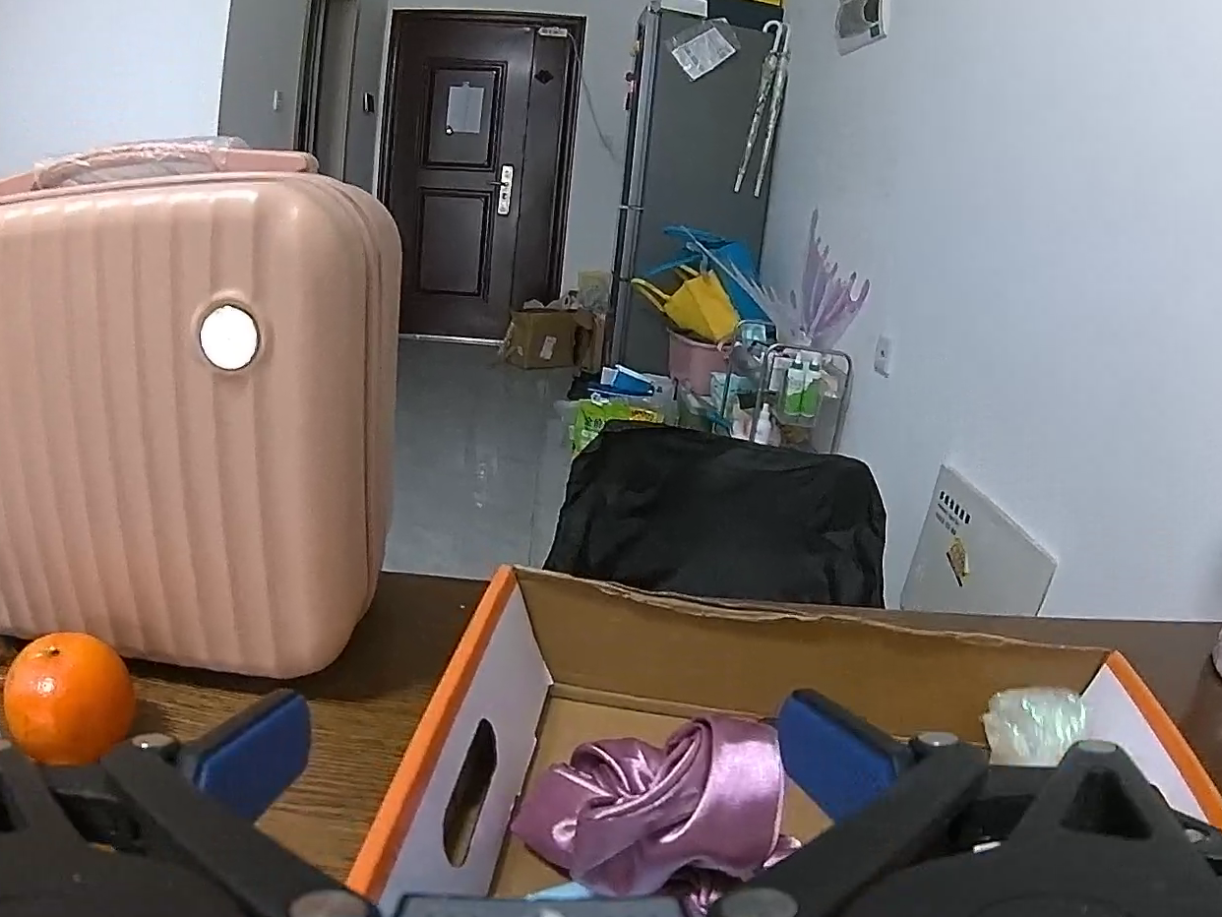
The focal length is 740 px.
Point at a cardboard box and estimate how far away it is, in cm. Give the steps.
Pixel: (538, 339)
Edge pixels: (504, 338), (575, 338)
Span in the image = 575 - 504 = 71 px
Real span ≈ 39.8 cm
Distance = focal length · real span / span in the image = 740 · 39.8 / 71 = 414.8 cm
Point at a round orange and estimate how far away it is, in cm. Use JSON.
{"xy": [68, 686], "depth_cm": 25.5}
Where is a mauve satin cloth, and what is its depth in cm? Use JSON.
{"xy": [626, 815], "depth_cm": 18.4}
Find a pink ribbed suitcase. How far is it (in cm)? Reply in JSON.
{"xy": [68, 468], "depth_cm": 28.0}
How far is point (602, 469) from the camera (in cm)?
111.7
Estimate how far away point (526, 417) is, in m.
3.349
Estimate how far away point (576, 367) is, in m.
4.077
